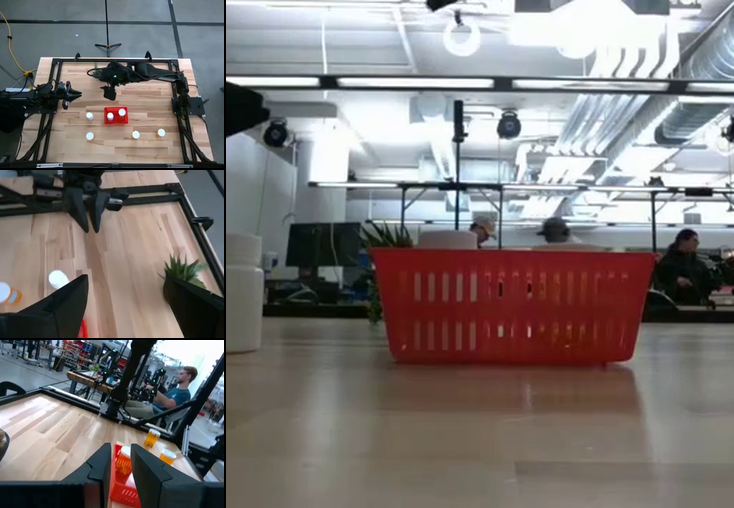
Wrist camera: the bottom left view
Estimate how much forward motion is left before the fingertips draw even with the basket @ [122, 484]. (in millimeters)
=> About 140 mm.
